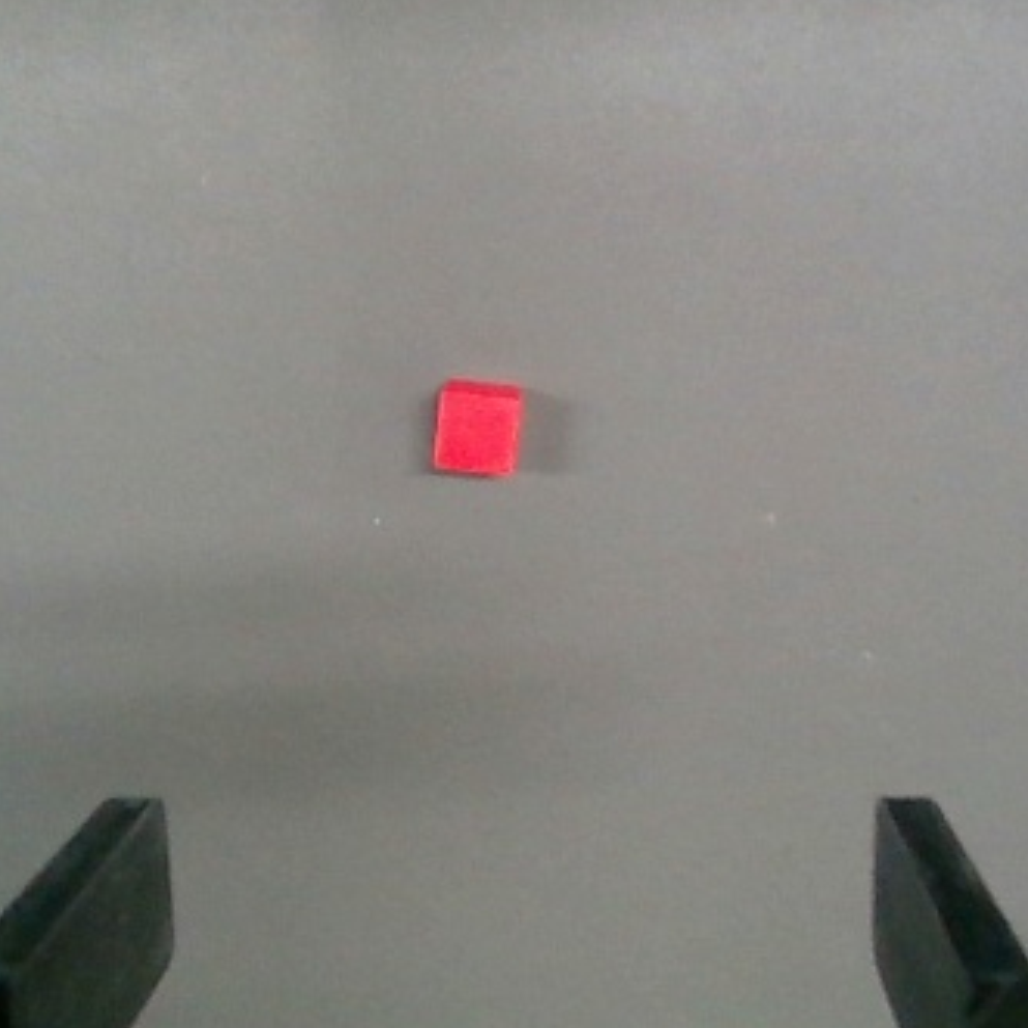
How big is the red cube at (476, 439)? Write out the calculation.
Actual size ≈ 4.1 cm
Edges: (473, 472), (482, 382)
Apparent size = sqrt((482 - 473)^2 + (472 - 382)^2) = 90 px
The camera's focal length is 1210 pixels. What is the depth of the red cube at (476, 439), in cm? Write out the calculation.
Depth = focal length * actual size / apparent size = 1210 * 4.1 / 90 = 55.1 cm
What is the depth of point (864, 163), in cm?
55.8
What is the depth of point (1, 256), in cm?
55.5
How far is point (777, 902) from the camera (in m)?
0.613
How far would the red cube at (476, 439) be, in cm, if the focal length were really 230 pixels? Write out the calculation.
Depth = focal length * actual size / apparent size = 230 * 4.1 / 90 = 10.5 cm
